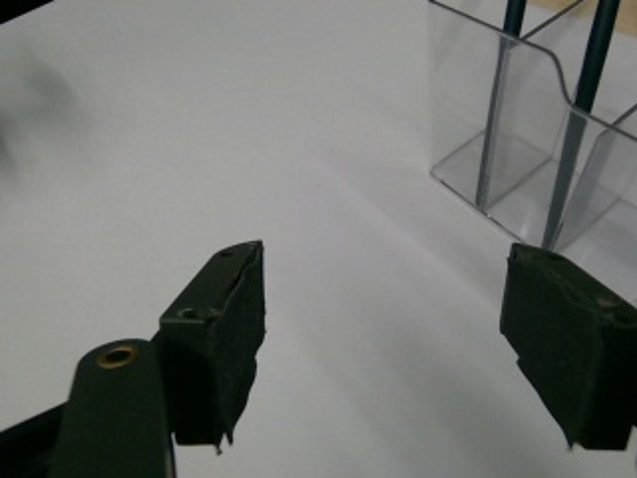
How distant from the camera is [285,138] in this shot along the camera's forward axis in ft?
0.959

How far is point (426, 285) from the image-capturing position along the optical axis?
0.209 m

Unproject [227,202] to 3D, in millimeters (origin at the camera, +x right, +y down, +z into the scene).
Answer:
(-55, -23, 271)

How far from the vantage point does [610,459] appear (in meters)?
0.154

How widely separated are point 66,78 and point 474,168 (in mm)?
378

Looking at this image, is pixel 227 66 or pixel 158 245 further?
pixel 227 66

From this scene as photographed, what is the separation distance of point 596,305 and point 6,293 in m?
0.308

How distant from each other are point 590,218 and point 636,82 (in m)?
0.078

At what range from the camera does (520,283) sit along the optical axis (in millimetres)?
90

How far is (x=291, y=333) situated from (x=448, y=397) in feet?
0.255

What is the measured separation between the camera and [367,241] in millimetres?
231

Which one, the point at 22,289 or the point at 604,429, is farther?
the point at 22,289

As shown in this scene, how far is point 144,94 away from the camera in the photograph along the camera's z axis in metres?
0.363

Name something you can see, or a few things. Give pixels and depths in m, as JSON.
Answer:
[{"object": "holder", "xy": [620, 190], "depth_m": 0.144}]

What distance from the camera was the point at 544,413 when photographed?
16.7cm

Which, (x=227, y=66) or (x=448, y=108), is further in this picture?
(x=227, y=66)

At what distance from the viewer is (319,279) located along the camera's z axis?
0.225 m

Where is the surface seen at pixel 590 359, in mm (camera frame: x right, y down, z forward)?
(44, 20, 68)
